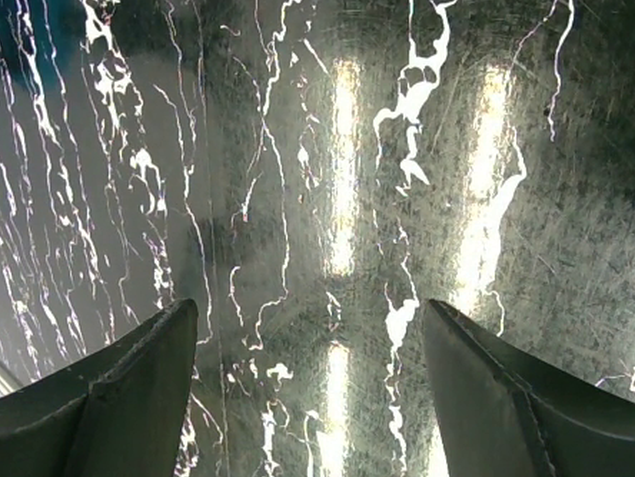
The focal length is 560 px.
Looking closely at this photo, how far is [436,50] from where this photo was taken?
0.634 ft

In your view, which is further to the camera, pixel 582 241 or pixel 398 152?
pixel 398 152

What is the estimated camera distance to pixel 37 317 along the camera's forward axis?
1.928 feet

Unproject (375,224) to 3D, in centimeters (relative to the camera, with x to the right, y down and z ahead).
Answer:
(2.4, -0.6, 23.8)

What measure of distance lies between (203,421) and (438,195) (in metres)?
0.278

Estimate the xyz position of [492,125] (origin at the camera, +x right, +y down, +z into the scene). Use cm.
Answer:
(5.9, -3.8, 18.9)

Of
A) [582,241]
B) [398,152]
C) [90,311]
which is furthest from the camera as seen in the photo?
[90,311]

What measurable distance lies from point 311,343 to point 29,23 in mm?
297

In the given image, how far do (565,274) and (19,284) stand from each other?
0.569 metres

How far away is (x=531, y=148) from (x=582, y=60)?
1.21 inches

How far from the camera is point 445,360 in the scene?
0.125 meters

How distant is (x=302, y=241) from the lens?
27.2 cm

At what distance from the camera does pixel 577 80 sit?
16.7 cm

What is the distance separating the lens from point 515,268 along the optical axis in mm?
201

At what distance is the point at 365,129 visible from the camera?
0.225 m

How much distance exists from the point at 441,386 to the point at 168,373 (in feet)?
0.205

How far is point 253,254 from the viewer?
0.301 m

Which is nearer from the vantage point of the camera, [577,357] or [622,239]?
[622,239]

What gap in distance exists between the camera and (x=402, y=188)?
0.730ft

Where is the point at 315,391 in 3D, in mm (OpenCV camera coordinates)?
(-1, 83, 305)

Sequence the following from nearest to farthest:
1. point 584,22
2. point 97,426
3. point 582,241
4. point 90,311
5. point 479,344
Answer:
point 97,426, point 479,344, point 584,22, point 582,241, point 90,311

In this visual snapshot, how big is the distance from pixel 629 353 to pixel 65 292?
466 mm

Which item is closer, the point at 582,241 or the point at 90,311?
the point at 582,241
